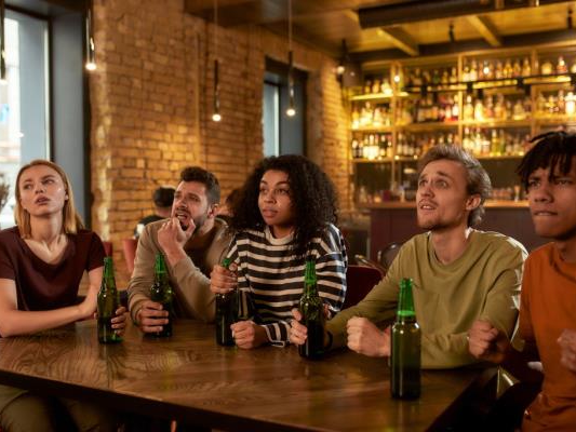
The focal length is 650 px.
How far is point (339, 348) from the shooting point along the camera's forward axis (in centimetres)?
178

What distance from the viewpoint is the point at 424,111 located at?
794cm

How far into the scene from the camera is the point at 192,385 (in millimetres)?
1465

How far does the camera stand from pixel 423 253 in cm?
186

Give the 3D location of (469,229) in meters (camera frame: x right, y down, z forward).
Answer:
(0.52, 0.04, 1.86)

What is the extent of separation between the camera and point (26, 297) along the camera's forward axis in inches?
86.2

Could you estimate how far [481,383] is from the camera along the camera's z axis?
1525mm

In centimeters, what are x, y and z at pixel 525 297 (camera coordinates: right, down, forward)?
(59, 20, 160)

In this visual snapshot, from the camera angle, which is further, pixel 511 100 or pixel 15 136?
pixel 511 100

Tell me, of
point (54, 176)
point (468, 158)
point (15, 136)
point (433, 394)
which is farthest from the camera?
point (15, 136)

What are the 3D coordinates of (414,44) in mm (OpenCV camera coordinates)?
(1537, -2083, 7854)

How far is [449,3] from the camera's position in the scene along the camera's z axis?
5.51m

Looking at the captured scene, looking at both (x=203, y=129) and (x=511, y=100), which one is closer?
(x=203, y=129)

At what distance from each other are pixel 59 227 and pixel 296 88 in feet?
19.2

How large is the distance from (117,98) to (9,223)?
4.01 feet

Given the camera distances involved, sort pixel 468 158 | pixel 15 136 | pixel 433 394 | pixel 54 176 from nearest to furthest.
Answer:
pixel 433 394, pixel 468 158, pixel 54 176, pixel 15 136

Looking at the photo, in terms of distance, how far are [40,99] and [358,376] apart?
418cm

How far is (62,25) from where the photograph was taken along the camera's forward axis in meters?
4.91

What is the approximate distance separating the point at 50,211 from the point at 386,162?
6.62 meters

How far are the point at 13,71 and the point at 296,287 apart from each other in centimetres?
363

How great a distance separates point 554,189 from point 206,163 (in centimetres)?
468

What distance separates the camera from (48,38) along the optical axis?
4922 mm

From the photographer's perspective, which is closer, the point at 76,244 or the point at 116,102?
the point at 76,244
